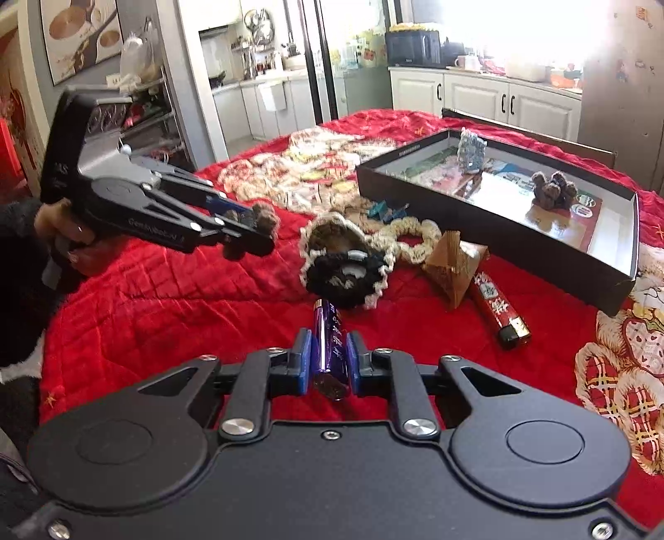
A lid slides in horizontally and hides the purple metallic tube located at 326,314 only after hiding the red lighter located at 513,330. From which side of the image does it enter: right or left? Right.
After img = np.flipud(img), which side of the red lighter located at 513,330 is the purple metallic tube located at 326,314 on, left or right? Left.
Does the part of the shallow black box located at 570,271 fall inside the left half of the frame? No.
